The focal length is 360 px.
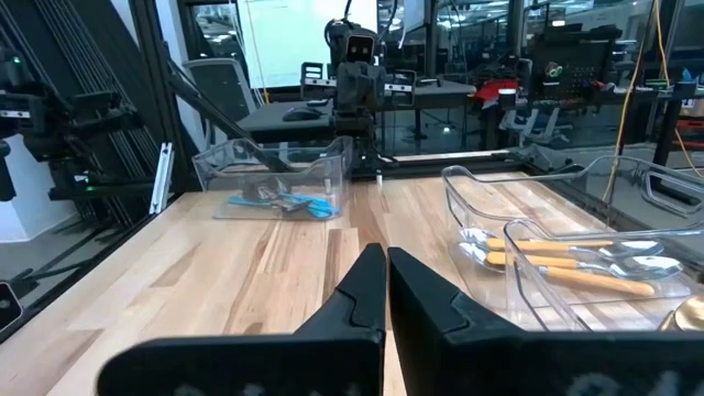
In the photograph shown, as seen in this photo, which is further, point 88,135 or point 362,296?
point 88,135

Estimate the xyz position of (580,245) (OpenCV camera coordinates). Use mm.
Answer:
(282, 62, 450)

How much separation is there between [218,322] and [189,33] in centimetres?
357.7

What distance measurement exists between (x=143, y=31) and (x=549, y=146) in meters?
3.609

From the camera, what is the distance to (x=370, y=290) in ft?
0.240

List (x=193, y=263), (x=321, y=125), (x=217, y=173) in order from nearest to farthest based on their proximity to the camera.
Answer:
(x=193, y=263), (x=217, y=173), (x=321, y=125)

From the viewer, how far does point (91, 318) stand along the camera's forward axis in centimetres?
37.6

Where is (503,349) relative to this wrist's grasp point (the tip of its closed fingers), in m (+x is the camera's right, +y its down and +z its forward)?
(0.007, 0.000, -0.067)

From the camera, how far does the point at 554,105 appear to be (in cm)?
221.8

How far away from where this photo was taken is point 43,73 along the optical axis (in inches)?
87.92

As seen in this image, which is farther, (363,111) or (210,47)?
(210,47)

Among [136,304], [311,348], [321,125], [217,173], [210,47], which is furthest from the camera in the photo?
[210,47]

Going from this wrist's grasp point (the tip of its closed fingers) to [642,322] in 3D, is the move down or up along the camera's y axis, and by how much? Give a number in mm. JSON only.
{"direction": "down", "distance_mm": 99}

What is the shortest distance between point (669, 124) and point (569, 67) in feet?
4.148

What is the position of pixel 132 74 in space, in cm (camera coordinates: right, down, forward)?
(-168.0, -91.0, 260.3)

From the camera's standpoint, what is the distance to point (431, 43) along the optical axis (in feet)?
4.495

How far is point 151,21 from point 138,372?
2.542 feet

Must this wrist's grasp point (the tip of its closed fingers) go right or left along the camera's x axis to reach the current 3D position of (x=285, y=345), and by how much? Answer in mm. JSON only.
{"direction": "left", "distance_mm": 18}

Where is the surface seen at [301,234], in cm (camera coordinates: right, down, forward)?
(-8.7, 5.7, 54.0)

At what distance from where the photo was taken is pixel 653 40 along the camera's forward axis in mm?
2890

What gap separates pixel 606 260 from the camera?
1.347ft

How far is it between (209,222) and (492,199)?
48.9 centimetres

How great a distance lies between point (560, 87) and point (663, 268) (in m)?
2.107

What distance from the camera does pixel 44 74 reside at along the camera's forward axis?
2.240m

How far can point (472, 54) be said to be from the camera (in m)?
3.376

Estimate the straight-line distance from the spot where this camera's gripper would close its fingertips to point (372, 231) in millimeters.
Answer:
428

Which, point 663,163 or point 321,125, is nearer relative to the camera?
point 321,125
